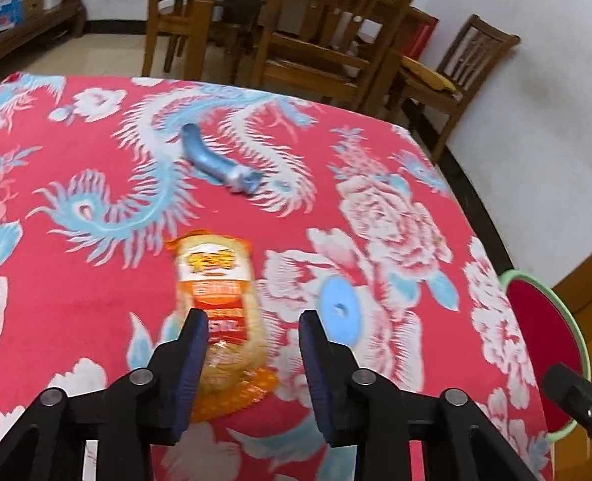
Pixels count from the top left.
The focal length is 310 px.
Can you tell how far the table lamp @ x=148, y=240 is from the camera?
No table lamp visible
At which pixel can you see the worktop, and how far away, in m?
x=11, y=195, 0.152 m
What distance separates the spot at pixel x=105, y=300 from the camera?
0.142 m
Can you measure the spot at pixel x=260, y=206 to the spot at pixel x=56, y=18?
2.356 m
